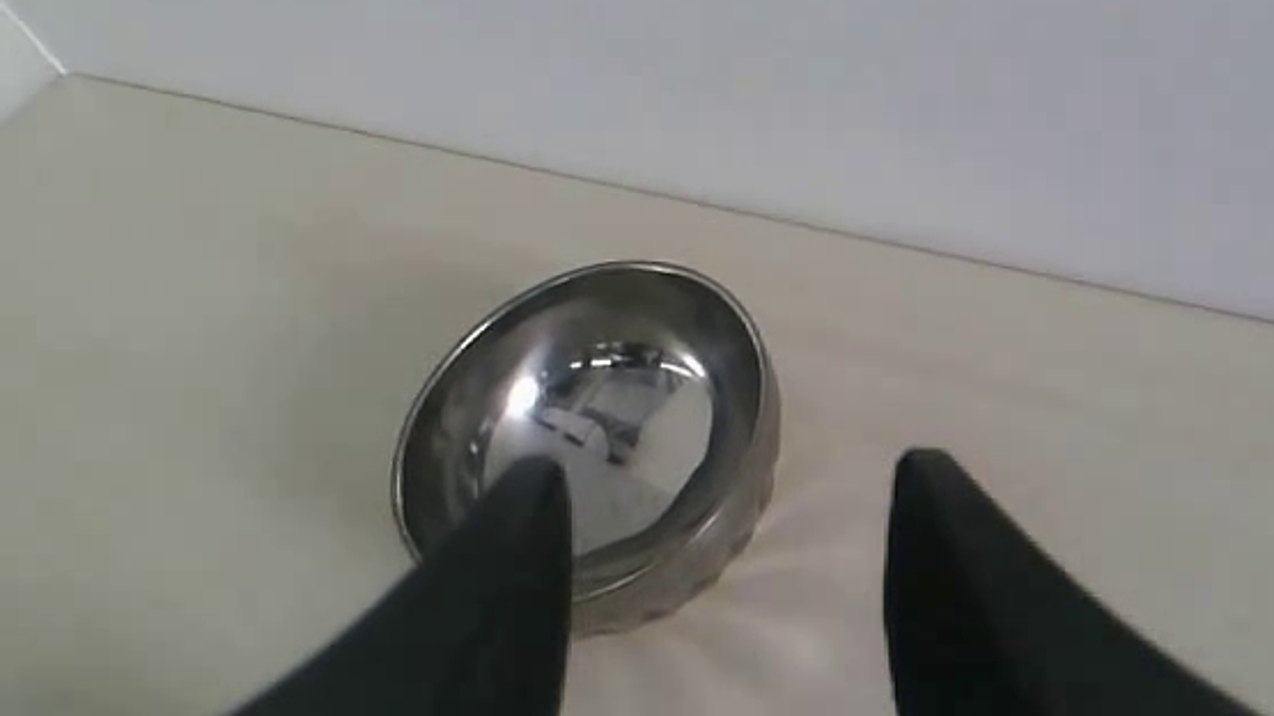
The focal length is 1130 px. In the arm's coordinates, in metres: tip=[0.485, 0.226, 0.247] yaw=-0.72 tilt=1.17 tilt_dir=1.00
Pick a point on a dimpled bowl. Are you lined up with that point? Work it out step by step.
Dimpled bowl: at (586, 427)
Spot straight below the gripper: below the image
Offset right in the image: about -0.120 m
Offset up in the image: about 0.178 m
Image right, in the arm's axes = (cos(yaw), sin(yaw)) = (cos(-0.72), sin(-0.72)) = (0.752, -0.659)
Image up, in the arm's axes = (-sin(yaw), cos(yaw)) = (0.659, 0.752)
Move = offset right * image right + offset up * image up = -0.120 * (0.752, -0.659) + 0.178 * (0.659, 0.752) = (0.027, 0.213) m
New position = tip + move = (0.485, 0.226) + (0.027, 0.213) = (0.512, 0.439) m
Length of the move = sqrt(0.027^2 + 0.213^2) = 0.215 m
Lined up (within 0.02 m)? 0.215 >= 0.02, so no
